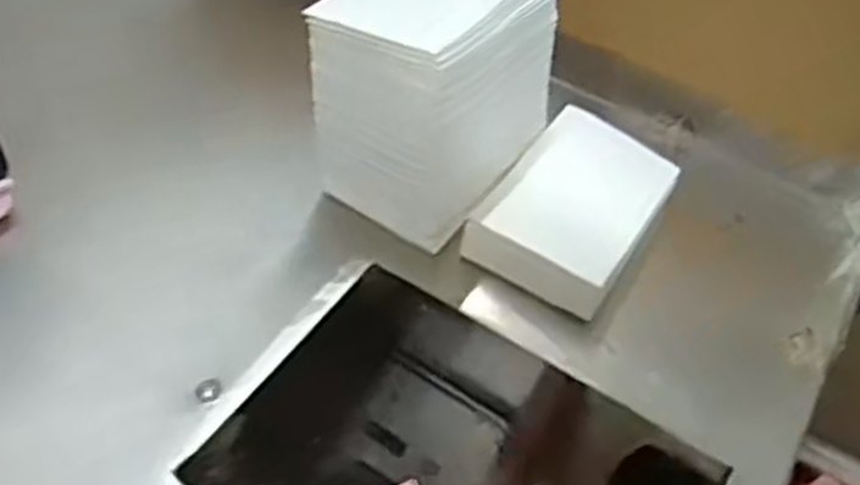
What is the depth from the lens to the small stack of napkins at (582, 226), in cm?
43.0
